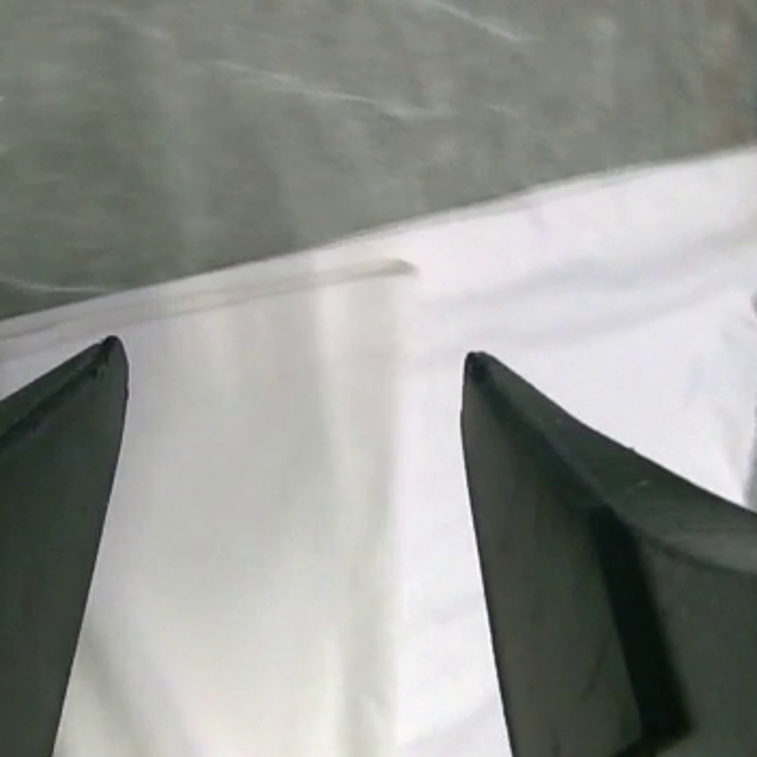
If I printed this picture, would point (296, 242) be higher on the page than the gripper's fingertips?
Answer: Yes.
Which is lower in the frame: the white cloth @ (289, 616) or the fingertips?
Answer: In the frame, the white cloth @ (289, 616) appears lower than the fingertips.
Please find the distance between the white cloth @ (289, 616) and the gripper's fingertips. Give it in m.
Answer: It measures 0.167 m.
